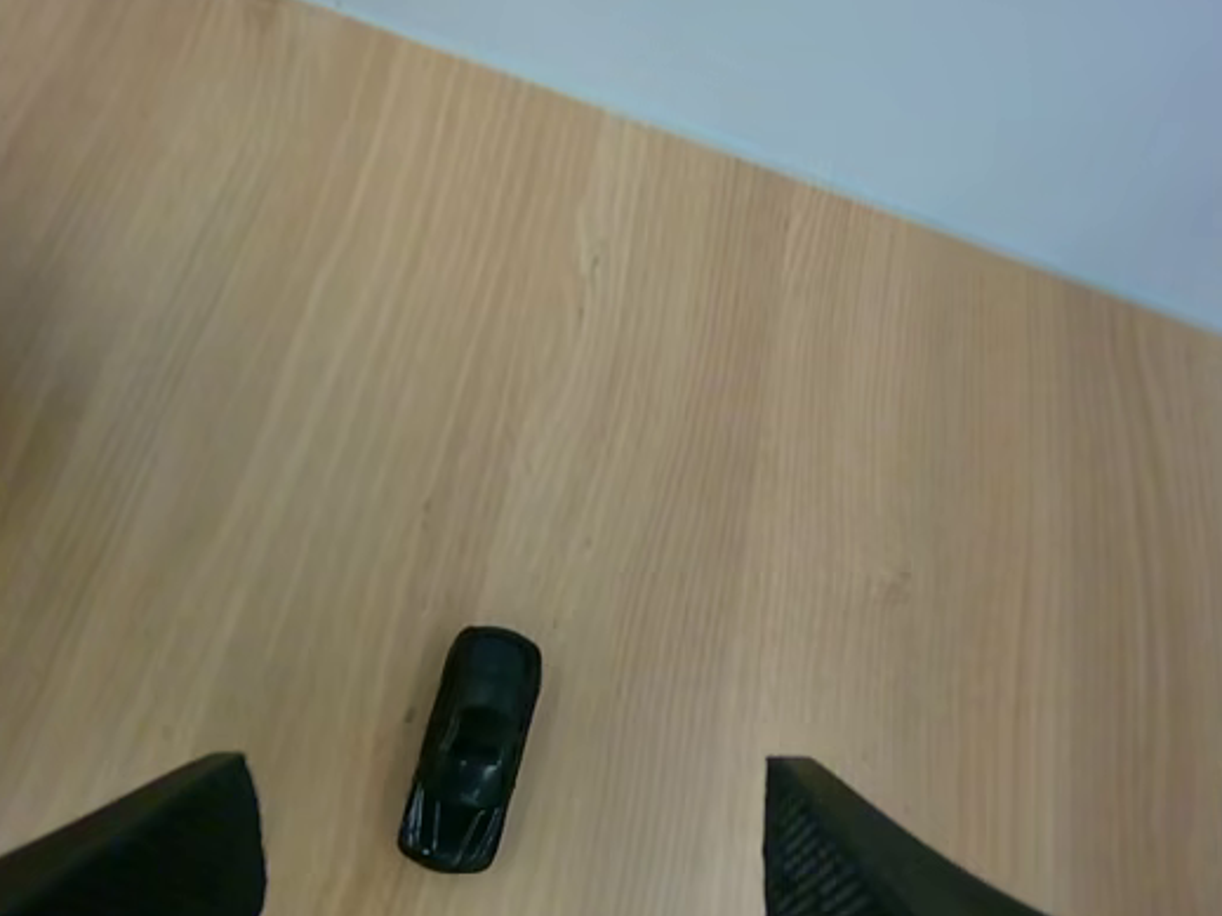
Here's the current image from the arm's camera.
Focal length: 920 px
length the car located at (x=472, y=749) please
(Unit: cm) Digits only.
6.7

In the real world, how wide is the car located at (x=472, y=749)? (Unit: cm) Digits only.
2.7

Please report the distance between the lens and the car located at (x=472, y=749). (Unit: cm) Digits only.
24.8

